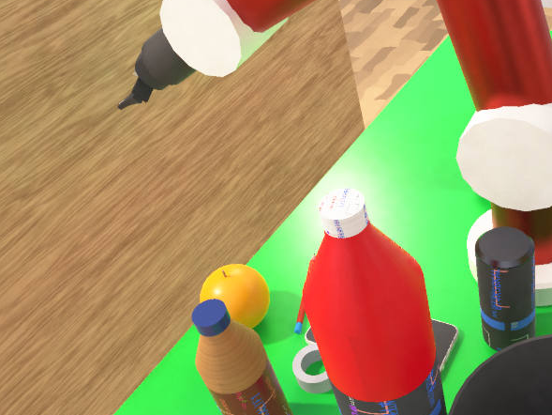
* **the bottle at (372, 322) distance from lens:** 435 millimeters
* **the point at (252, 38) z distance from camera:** 741 millimeters
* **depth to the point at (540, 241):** 672 millimeters
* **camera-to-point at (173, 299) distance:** 1175 millimeters
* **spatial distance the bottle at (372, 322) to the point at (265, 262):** 430 millimeters
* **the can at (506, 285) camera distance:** 596 millimeters
